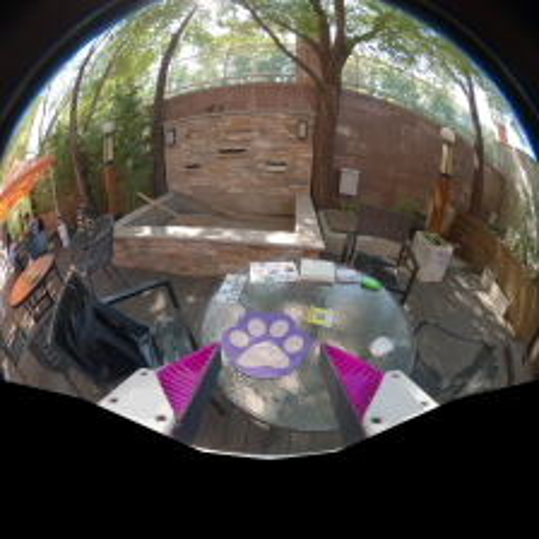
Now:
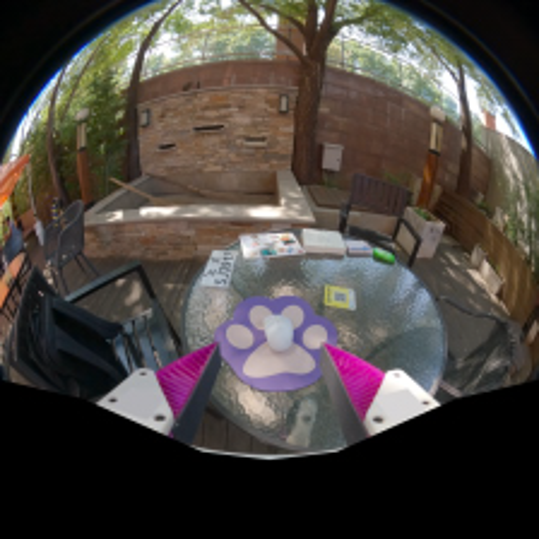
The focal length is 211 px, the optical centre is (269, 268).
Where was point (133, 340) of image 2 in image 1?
[157, 340]
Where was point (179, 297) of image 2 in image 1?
[198, 309]
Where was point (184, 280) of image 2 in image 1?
[203, 295]
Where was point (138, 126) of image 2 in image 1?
[164, 144]
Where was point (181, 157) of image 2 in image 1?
[206, 178]
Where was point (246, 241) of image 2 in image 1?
[255, 268]
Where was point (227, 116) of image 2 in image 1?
[249, 140]
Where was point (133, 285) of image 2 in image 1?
[158, 295]
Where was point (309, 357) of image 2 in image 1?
[286, 357]
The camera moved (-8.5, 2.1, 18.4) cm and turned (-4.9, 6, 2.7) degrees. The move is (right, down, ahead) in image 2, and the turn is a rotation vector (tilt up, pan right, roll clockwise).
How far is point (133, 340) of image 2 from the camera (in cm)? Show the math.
Match in image 1: (157, 340)
Lens distortion: too large to triangulate
Estimated depth ≈ 72.0 cm
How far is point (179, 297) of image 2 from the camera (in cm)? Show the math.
Match in image 1: (198, 309)
Lens distortion: too large to triangulate
Estimated depth ≈ 151.6 cm
